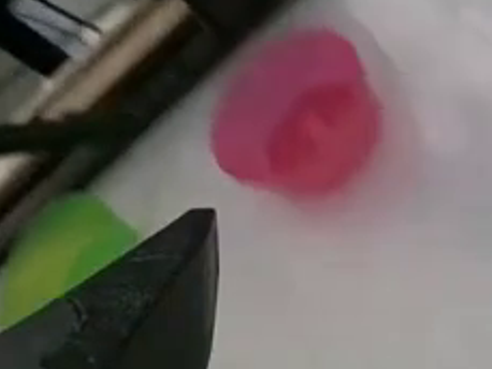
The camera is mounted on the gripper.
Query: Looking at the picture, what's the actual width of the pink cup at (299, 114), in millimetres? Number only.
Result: 121
